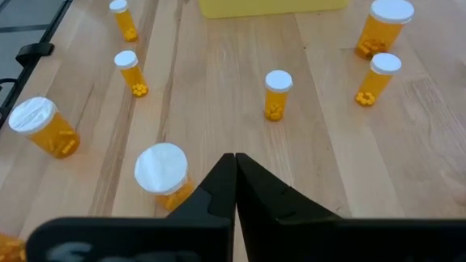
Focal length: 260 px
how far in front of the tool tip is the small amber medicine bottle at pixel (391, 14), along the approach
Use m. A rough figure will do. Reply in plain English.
The forward distance from the fingertips along the approach axis to the small amber medicine bottle at pixel (391, 14) is 0.22 m.
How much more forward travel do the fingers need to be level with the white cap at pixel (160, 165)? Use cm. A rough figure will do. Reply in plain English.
The along-axis distance from the fingertips to the white cap at pixel (160, 165) works out to 10 cm.
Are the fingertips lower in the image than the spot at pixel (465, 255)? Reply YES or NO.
NO.
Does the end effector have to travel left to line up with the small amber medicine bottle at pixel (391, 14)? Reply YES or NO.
NO
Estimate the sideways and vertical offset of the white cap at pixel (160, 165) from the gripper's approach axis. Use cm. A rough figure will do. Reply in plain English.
In the end effector's frame, pointing the fingers straight at the white cap at pixel (160, 165) calls for a shift of 5 cm left and 6 cm down.
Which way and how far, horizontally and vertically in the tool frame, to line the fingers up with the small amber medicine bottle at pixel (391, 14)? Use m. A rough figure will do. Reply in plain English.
The alignment correction needed for the small amber medicine bottle at pixel (391, 14) in the gripper's frame is 0.20 m right and 0.06 m up.
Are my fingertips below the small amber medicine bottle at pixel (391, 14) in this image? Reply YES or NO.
YES.
